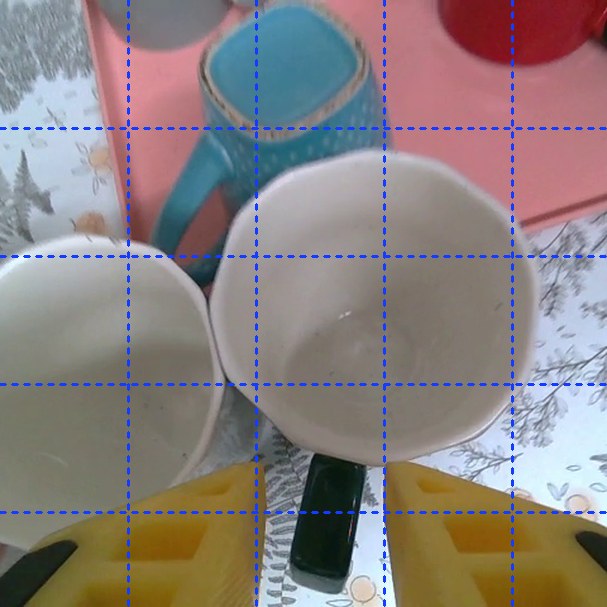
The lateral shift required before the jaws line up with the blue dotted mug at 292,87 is 0.4 in left.
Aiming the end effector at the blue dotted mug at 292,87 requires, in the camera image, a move up.
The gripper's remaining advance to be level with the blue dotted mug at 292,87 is 3.9 in.
